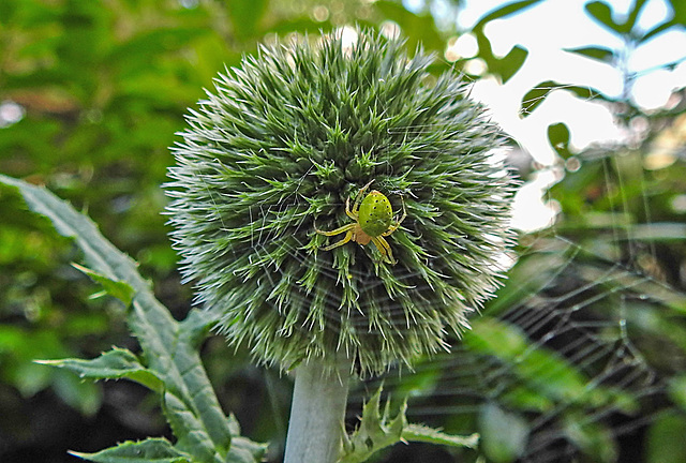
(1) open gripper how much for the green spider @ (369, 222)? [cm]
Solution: 1.0 centimetres
